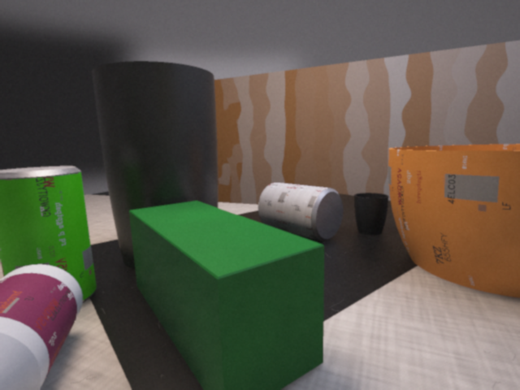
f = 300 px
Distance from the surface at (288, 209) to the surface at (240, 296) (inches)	11.0
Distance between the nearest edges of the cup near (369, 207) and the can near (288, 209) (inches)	0.9
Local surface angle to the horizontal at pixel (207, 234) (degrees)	0
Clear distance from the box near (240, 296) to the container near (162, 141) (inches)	0.4
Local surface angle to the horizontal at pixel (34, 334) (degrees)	60
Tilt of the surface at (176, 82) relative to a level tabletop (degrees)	90
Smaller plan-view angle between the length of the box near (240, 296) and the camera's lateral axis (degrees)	55
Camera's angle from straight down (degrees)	80
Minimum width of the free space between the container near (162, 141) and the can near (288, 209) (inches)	3.0
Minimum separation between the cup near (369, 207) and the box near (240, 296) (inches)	9.3
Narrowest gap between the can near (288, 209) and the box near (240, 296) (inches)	5.4
